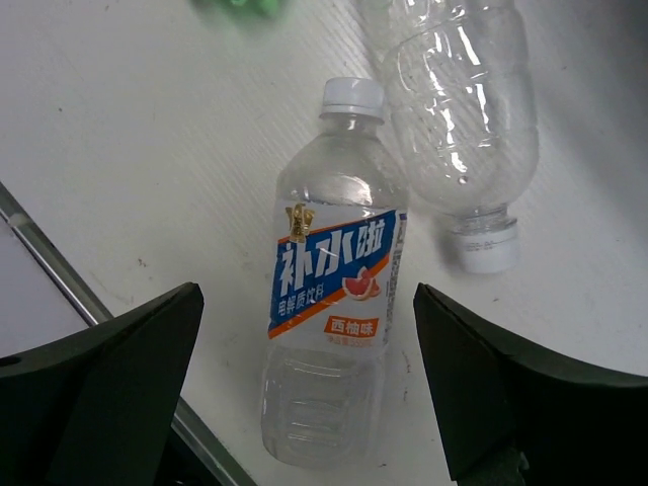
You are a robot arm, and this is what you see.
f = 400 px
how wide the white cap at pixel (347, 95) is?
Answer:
16 mm
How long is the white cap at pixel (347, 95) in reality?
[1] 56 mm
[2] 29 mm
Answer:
2
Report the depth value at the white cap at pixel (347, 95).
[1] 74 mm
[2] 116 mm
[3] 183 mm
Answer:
3
